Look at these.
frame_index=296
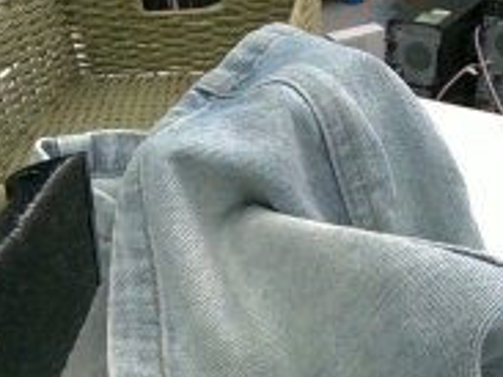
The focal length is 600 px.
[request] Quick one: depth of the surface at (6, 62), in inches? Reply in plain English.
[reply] I'd estimate 19.7 inches.
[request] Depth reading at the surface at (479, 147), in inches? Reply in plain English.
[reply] That's 17.8 inches.
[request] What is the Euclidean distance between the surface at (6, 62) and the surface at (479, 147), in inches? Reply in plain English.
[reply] About 15.1 inches, straight-line.
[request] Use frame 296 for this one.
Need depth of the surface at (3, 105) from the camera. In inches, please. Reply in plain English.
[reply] It's about 19.5 inches away.
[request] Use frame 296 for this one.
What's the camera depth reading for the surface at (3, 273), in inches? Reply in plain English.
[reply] Close to 3.0 inches.
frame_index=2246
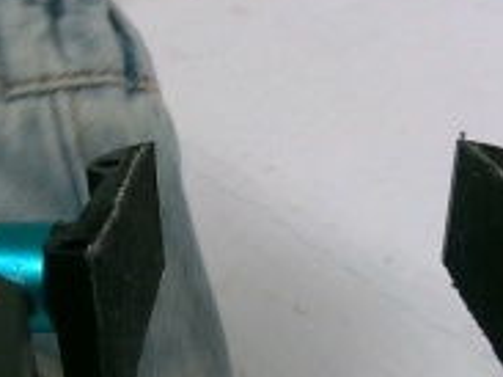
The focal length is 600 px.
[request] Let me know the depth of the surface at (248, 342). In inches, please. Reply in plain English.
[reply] 8.4 inches.
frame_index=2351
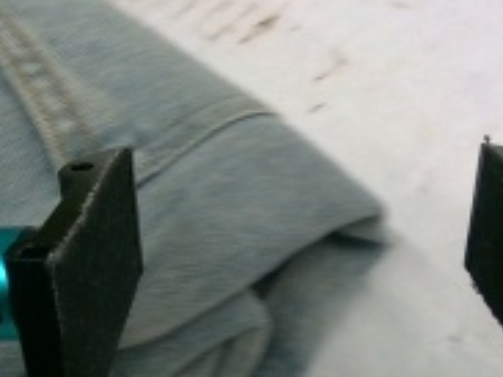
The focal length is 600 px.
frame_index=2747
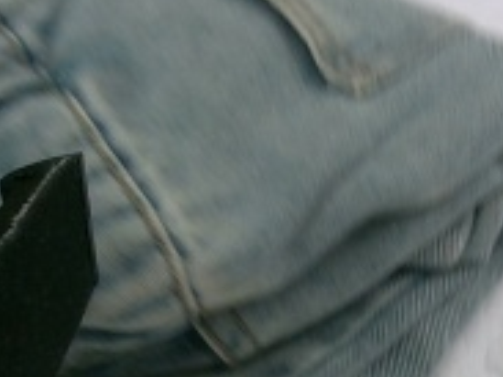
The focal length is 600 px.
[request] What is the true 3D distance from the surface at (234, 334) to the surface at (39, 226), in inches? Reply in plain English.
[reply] About 2.2 inches.
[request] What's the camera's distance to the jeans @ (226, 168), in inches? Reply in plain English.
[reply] 5.0 inches from the camera.
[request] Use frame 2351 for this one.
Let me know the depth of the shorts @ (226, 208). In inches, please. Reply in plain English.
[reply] It's roughly 4.6 inches from the lens.
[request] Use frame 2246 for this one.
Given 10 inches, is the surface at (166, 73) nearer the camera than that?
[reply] No
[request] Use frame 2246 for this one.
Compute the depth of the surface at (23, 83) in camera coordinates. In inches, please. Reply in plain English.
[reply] Depth: 5.2 inches.
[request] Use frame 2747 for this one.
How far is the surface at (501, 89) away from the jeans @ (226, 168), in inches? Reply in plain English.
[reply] That's roughly 2.7 inches.
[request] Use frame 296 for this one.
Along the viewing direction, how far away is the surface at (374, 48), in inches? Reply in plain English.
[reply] Looks like 85.4 inches.
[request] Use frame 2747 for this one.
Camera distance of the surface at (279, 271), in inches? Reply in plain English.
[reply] It's roughly 4.7 inches from the lens.
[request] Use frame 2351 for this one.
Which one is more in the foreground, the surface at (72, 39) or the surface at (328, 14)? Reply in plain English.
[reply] Going with the surface at (72, 39).
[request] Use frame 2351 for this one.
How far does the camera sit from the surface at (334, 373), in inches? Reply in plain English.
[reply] 5.3 inches.
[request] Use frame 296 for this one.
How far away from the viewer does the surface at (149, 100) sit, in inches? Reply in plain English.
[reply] About 22.3 inches.
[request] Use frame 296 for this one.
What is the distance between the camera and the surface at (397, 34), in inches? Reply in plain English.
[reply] 65.4 inches.
